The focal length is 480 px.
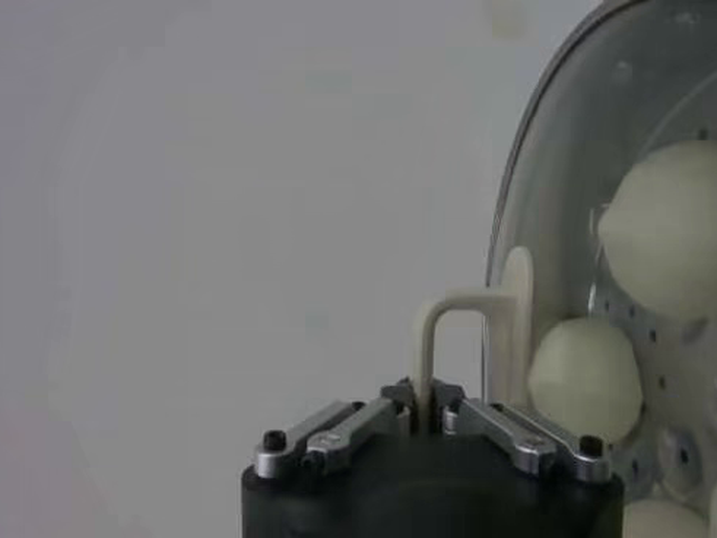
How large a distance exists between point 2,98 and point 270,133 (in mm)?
269

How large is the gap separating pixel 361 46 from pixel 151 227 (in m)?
0.286

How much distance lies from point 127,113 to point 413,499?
1.646 ft

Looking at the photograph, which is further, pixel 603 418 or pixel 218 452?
pixel 218 452

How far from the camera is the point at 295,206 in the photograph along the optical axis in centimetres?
51.5

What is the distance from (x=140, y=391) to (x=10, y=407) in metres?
0.129

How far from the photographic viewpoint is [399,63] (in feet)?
1.634

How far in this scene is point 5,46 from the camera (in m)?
0.510

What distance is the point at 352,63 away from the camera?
1.637 feet

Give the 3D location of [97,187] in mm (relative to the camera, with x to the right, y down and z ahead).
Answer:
(-266, -83, 515)

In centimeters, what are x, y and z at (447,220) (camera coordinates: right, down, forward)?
(9.6, -5.2, 50.9)

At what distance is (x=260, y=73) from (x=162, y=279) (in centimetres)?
23.5

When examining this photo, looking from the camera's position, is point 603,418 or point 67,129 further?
point 67,129

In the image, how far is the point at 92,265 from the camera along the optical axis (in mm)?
520

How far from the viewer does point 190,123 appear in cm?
50.5

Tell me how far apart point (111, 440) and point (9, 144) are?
32.0cm

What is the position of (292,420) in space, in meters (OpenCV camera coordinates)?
(-0.069, 0.161, 0.520)

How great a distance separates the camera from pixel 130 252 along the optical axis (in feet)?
1.694

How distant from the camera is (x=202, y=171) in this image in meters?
0.509

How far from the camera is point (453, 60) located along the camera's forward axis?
1.630 ft
